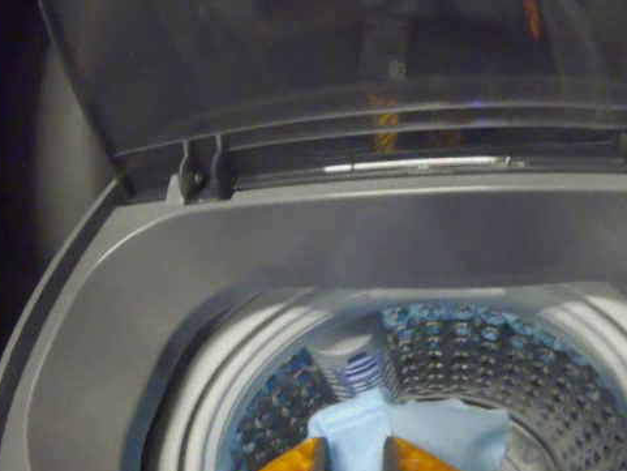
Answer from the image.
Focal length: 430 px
From the camera's point of view, is the washing machine @ column 436, row 236 more than 23 centimetres away? Write 1 for yes and 0 for no.
0
So how far is the washing machine @ column 436, row 236 from the point at column 499, row 68? (in cm) A rough figure will do. Say it as you would aloud.
Nine centimetres
The point at column 502, row 43 is how far from the camera? (in cm) A rough figure will do. Say it as you would aloud.
Fourteen centimetres
Give me the depth of the point at column 224, row 197. (in cm) A rough figure will do. Say it as you would aloud.
Twenty-one centimetres
